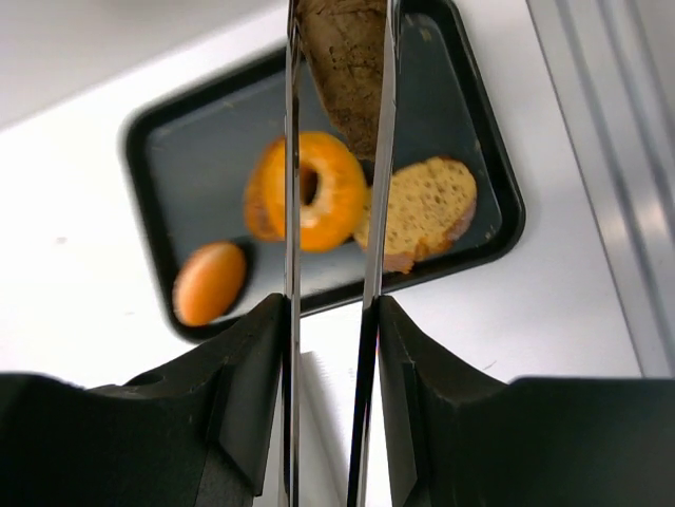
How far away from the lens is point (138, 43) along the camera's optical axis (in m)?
0.409

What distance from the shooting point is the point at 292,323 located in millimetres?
141

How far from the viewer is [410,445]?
2.51 inches

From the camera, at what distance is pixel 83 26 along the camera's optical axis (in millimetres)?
368

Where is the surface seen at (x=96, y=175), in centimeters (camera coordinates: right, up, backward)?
(-27.3, 8.1, -44.6)

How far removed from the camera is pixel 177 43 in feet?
1.376

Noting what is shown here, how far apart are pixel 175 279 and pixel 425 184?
26.4 centimetres

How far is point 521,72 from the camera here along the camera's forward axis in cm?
34.6

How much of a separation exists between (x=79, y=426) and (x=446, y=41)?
39.2cm

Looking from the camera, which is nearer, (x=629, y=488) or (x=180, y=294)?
(x=629, y=488)

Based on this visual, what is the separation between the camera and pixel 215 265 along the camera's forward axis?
0.368m

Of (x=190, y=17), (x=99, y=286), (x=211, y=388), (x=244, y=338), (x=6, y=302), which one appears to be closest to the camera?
(x=211, y=388)

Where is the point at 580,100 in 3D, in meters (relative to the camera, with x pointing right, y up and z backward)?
(0.193, 0.123, -0.338)

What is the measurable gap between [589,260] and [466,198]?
114mm

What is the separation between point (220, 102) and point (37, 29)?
160 millimetres

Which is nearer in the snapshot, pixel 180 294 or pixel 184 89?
pixel 180 294

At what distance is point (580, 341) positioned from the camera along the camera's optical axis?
13.34 inches

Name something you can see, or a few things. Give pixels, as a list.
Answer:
- brown bread slice (343, 63)
